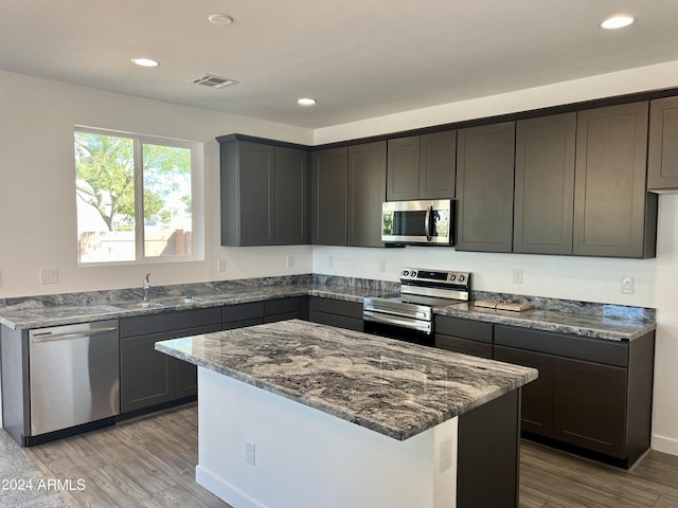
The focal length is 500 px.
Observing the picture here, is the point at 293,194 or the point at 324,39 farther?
the point at 293,194

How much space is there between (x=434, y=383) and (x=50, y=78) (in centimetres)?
355

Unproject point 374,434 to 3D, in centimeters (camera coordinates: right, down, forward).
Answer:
(14, 69, 192)

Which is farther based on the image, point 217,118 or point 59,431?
point 217,118

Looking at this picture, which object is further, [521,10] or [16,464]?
[16,464]

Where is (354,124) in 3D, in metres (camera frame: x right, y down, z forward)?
(0.16, -1.35, 5.21)

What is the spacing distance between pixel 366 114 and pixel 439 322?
2.20 metres

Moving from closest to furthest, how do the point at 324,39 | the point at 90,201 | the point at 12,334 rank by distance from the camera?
the point at 324,39 < the point at 12,334 < the point at 90,201

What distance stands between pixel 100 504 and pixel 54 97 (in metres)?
2.88

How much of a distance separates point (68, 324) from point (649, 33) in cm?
399

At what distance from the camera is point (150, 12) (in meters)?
2.48

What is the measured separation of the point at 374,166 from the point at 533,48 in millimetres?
1943

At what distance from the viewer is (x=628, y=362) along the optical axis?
2.99 metres

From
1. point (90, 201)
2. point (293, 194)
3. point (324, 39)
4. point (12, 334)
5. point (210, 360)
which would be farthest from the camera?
point (293, 194)

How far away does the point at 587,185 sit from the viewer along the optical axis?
335 centimetres

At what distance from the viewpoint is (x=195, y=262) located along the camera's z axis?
4.67 meters

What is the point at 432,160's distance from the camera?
13.8 feet

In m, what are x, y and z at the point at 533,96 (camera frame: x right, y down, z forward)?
(1.50, -1.22, 3.86)

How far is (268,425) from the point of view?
2.37 meters

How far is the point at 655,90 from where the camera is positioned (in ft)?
10.00

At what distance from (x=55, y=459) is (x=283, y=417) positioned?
187 cm

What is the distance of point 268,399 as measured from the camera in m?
2.35

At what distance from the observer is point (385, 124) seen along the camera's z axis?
16.2 feet
